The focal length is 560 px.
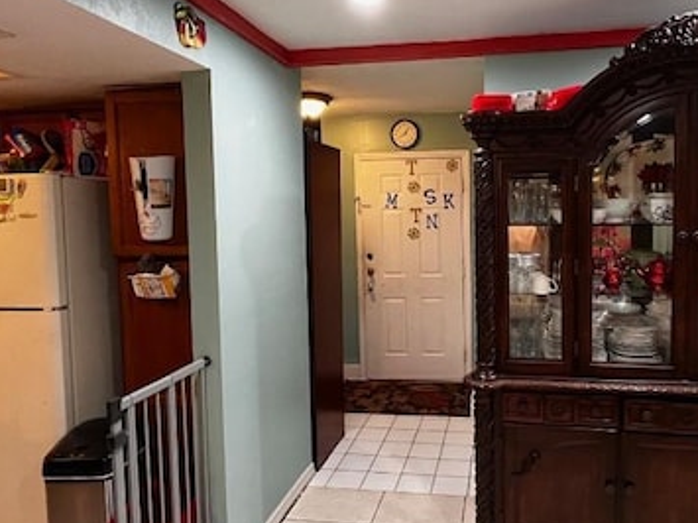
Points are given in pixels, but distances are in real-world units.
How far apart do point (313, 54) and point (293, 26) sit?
1.31 ft

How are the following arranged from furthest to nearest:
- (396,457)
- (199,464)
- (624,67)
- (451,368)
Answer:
(451,368), (396,457), (199,464), (624,67)

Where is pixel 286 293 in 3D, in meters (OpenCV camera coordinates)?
(-0.31, 0.17, 3.04)

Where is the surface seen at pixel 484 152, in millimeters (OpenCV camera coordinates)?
(574, -457, 2263)

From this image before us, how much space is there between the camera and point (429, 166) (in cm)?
459

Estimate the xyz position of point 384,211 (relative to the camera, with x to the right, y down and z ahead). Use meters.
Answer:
(0.32, -0.43, 4.74)

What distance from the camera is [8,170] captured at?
9.50ft

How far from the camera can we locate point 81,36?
1924 mm

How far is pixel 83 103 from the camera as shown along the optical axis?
3084mm

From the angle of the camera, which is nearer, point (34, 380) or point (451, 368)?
point (34, 380)

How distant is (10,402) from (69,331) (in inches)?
15.1

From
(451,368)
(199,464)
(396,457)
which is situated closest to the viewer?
(199,464)

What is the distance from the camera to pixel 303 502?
10.3 ft

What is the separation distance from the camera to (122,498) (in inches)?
76.1

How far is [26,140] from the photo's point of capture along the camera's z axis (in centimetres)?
293

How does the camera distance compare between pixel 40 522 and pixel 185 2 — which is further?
pixel 40 522

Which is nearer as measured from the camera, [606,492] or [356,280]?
[606,492]

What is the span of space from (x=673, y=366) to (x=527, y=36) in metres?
1.67

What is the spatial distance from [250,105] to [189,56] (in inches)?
19.3

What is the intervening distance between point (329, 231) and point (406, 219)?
121 cm

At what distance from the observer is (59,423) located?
2624 mm

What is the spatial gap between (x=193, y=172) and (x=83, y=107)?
3.69ft

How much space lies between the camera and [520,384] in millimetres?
2239
